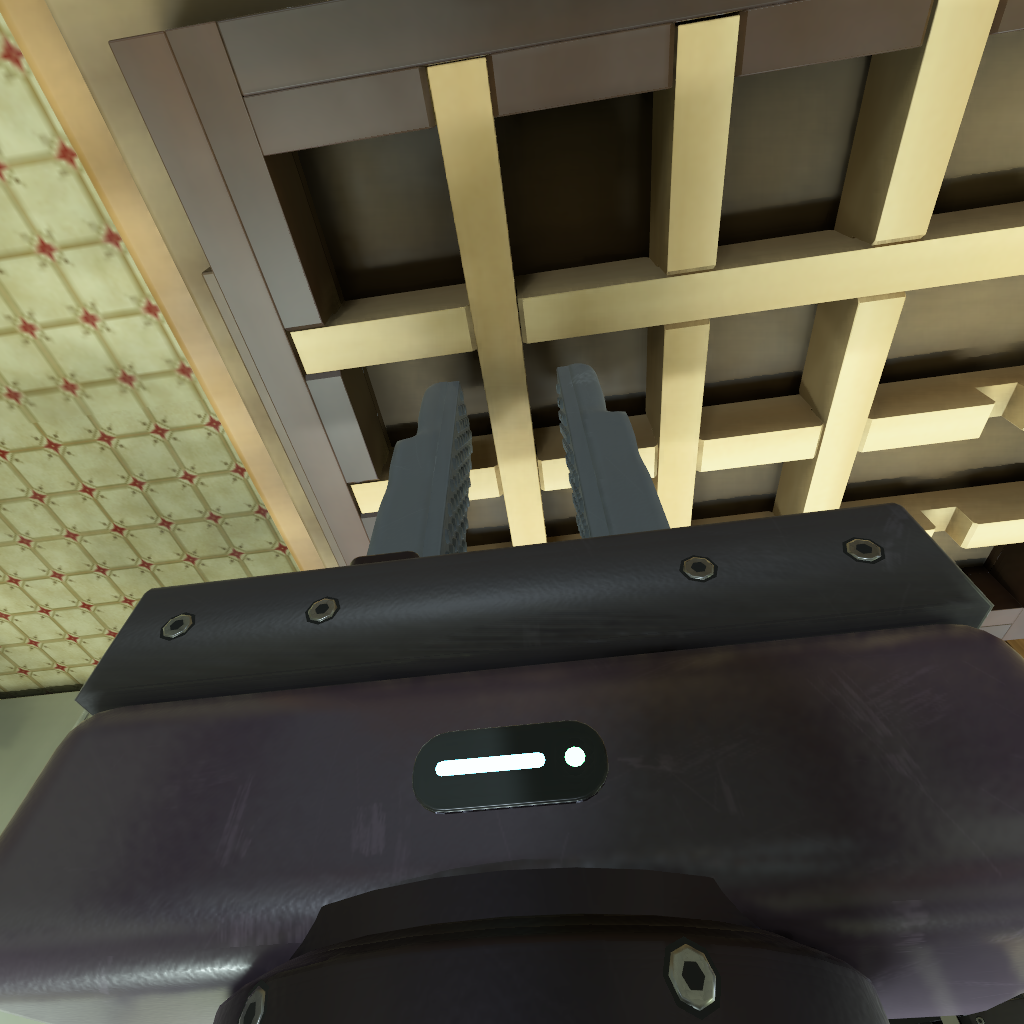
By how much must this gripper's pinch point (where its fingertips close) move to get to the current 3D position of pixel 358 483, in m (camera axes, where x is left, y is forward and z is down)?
(0.049, 0.014, 0.023)

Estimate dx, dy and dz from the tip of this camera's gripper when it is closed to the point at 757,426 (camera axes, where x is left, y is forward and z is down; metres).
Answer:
(-0.076, 0.009, 0.005)

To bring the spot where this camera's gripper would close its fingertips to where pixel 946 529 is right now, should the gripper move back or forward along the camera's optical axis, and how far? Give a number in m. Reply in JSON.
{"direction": "forward", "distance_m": 0.047}

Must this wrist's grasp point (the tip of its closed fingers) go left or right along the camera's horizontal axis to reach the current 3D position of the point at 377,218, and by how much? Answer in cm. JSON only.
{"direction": "left", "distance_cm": 3.6}

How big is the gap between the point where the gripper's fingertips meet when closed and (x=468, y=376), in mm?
25

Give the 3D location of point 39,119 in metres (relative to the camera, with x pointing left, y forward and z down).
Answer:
(0.670, 0.779, -0.557)

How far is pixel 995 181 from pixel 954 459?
96mm

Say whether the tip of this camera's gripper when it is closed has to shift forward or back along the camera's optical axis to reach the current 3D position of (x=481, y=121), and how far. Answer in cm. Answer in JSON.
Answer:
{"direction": "back", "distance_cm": 4.5}

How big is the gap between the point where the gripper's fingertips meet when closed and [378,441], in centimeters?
4.8

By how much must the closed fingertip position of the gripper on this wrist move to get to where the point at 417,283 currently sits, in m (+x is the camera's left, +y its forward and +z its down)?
(0.027, -0.002, -0.035)

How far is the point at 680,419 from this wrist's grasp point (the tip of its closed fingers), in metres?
0.050

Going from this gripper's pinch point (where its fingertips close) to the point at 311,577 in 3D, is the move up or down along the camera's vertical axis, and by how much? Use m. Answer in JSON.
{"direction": "down", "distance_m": 0.041}

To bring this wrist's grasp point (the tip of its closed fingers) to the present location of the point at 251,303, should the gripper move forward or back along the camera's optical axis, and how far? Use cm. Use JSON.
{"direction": "back", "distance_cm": 2.3}

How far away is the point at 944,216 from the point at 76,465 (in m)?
1.430

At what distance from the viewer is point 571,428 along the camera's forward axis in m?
0.127

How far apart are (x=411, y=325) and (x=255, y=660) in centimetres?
10.0

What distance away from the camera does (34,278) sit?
2.994ft

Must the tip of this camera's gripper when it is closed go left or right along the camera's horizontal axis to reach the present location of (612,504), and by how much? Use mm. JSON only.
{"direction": "right", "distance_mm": 19}

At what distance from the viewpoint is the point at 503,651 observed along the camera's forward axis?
0.065 metres

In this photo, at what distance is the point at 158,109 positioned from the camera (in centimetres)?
11.3
